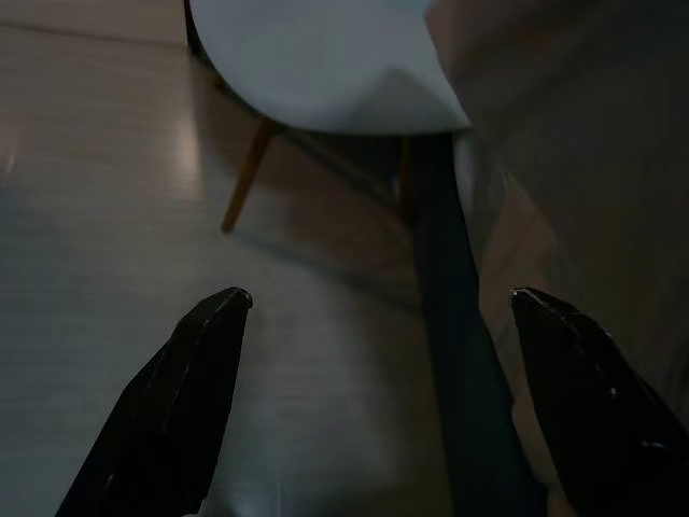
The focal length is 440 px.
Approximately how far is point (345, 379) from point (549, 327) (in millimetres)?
741

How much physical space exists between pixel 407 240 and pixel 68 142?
2.308 ft

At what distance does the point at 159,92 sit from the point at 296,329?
0.600m

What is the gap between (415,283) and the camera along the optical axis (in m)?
0.893

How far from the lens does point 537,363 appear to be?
0.097m

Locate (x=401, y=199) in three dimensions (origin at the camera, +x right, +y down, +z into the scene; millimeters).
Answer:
(120, -127, 991)

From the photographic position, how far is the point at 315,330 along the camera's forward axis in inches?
32.31

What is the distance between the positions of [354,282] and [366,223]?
0.486 ft

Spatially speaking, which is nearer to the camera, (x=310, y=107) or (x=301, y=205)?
(x=310, y=107)

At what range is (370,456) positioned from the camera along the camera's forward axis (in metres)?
0.773

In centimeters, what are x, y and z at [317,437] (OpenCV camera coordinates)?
(-5.4, 31.7, 76.5)

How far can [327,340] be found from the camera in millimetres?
817

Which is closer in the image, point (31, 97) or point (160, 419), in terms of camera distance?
point (160, 419)

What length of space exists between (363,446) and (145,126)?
2.485 feet

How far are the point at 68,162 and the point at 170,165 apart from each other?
0.611 ft

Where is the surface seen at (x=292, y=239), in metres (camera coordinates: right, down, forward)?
(-0.113, -0.034, 0.900)

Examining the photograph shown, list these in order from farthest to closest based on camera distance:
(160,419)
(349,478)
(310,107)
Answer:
(349,478) > (310,107) > (160,419)

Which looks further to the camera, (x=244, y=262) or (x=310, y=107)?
(x=244, y=262)

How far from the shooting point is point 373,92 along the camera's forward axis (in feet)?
1.879

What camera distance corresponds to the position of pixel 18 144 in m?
0.831

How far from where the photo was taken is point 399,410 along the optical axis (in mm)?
800

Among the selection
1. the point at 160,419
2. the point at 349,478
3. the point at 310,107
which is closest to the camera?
the point at 160,419

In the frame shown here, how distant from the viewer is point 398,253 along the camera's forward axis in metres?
0.922
